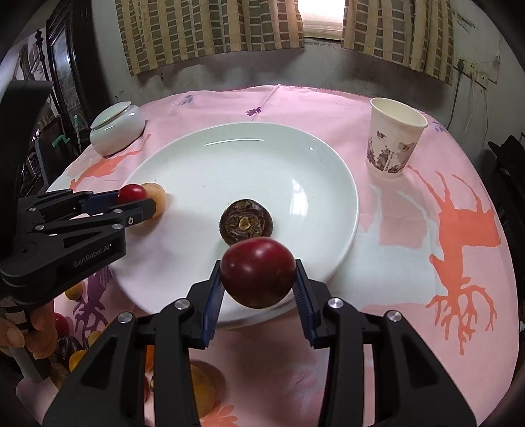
If a tool sweeps the paper cup rightward in the camera image, does the paper cup get closer to the red tomato at (x=258, y=267)?
No
Facing the camera, which way do I nudge the dark brown fruit at (x=245, y=220) so it gets nearer the tan fruit at (x=156, y=191), my right or left?
Right
For an observer way out past the red tomato at (x=258, y=267) and the dark brown fruit at (x=245, y=220), facing the camera, which would be the background object, the red tomato at (x=258, y=267) or the dark brown fruit at (x=245, y=220)?
The red tomato
Making a collage where they overlap and the real depth order is kept, which of the red tomato at (x=258, y=267) or the dark brown fruit at (x=245, y=220) goes behind?
The dark brown fruit
Is the right half of the image free of the paper cup?
No
If you rotated the image a half turn, which side of the tan fruit at (x=156, y=191) would the dark brown fruit at (x=245, y=220) be on, left or right?
Left
